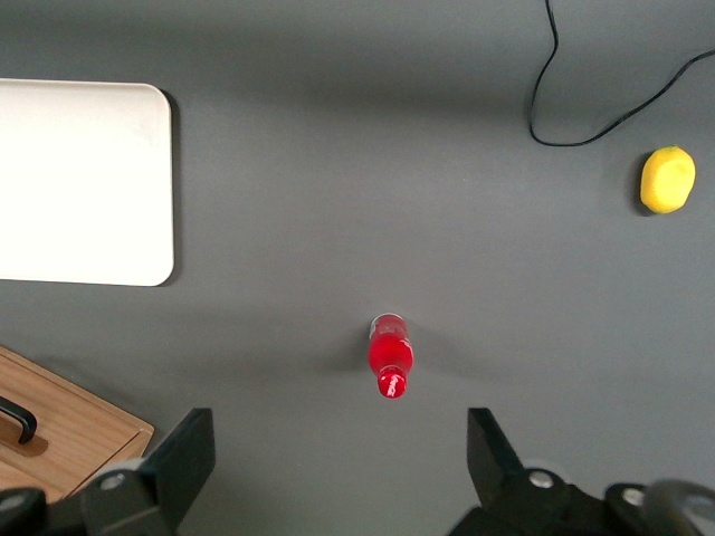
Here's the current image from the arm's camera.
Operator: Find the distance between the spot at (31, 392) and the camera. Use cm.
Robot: 57.4 cm
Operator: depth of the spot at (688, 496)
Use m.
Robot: 0.130 m
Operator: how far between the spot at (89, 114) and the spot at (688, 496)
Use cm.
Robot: 70.0 cm
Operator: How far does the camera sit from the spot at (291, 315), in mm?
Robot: 608 mm
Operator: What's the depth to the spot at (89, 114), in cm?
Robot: 57.3 cm
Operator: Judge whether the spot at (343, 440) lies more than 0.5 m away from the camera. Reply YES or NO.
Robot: YES
